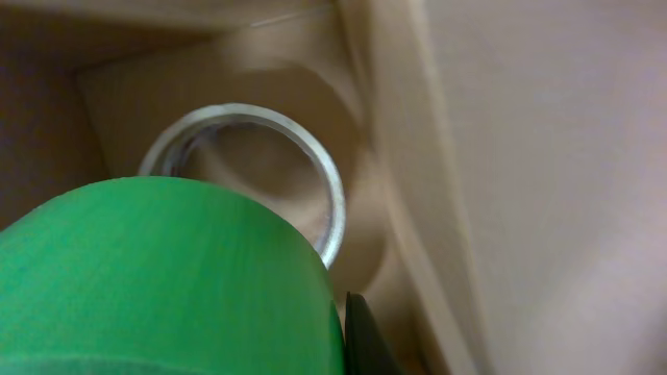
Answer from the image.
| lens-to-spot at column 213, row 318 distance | 5.4 cm |
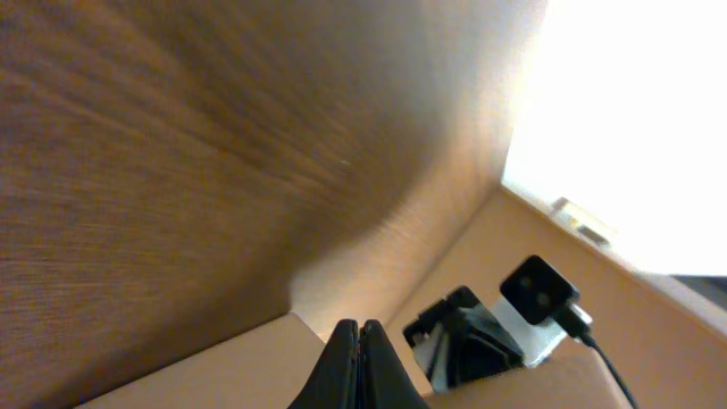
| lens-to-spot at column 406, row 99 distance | 21.3 cm |
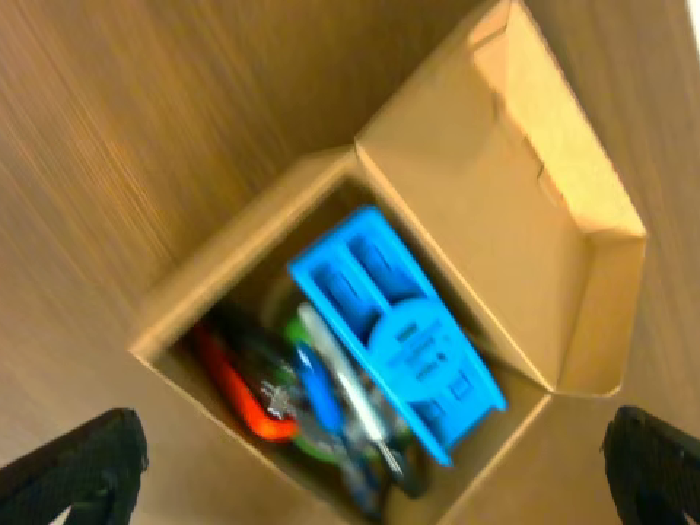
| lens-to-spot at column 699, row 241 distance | 45.0 cm |
